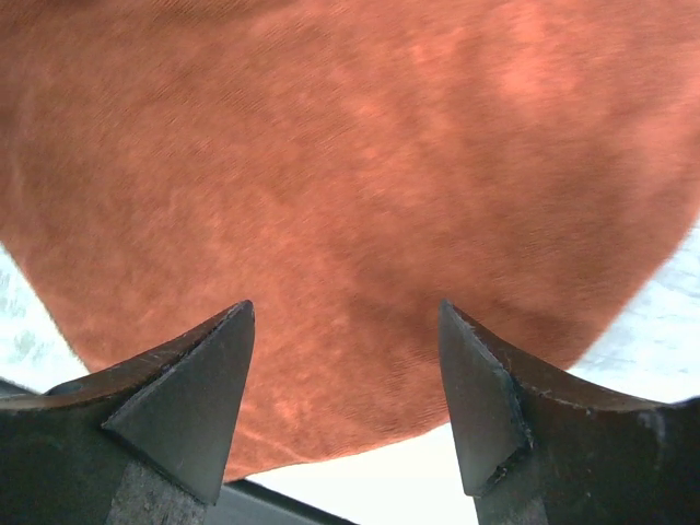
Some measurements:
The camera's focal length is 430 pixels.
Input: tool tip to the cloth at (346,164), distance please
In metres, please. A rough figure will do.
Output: 0.07
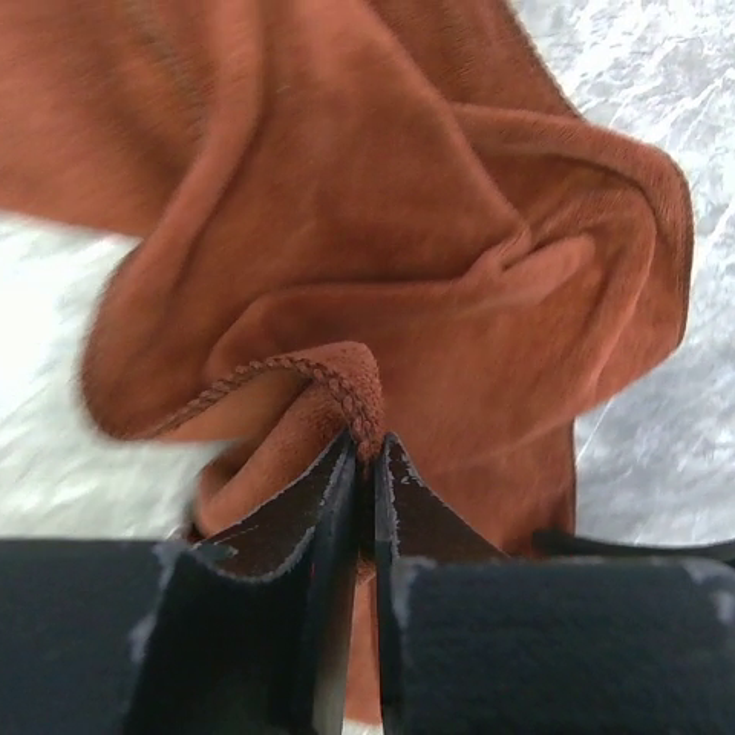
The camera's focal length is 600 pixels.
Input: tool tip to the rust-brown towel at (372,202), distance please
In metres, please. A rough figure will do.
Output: 0.09
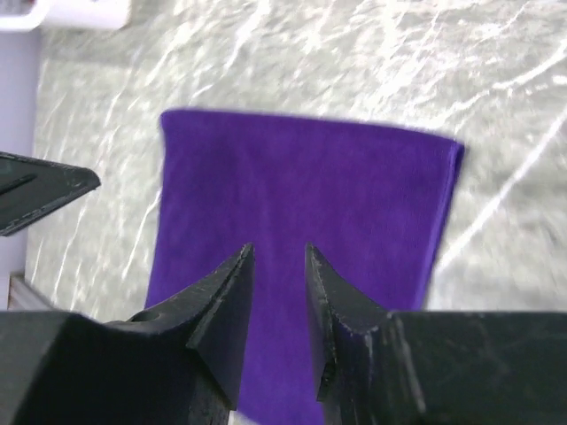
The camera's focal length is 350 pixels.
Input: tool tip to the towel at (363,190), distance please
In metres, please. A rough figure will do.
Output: 0.12
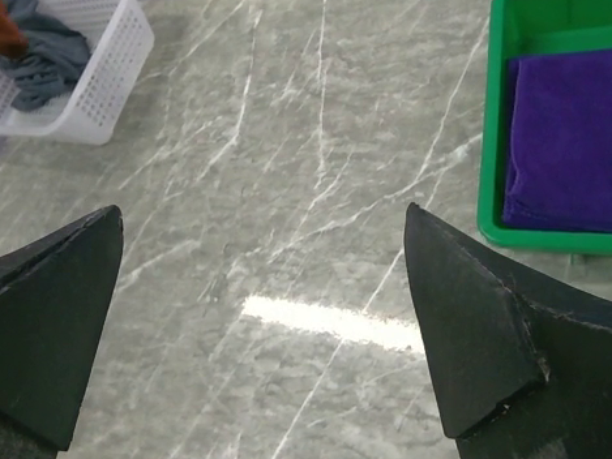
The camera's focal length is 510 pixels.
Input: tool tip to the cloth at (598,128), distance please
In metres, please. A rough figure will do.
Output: 0.34
